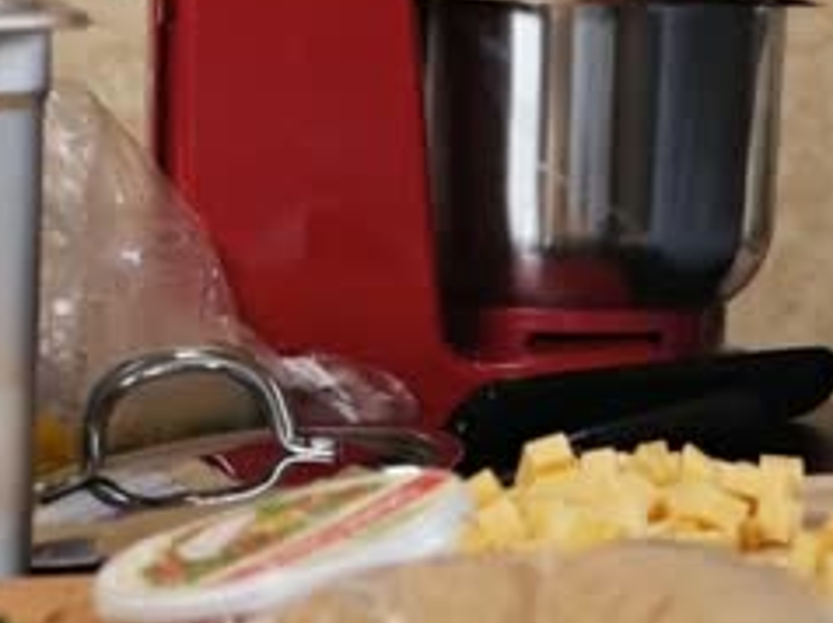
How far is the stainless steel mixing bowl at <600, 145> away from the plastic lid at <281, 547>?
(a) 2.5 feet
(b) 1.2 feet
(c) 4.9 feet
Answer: a
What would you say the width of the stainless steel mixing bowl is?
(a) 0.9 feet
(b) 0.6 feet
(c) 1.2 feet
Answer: b
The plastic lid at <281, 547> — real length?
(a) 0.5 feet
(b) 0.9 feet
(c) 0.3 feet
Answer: a
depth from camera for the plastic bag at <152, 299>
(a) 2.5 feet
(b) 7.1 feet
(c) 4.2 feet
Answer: b
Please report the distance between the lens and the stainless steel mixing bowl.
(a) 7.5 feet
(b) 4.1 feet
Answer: a
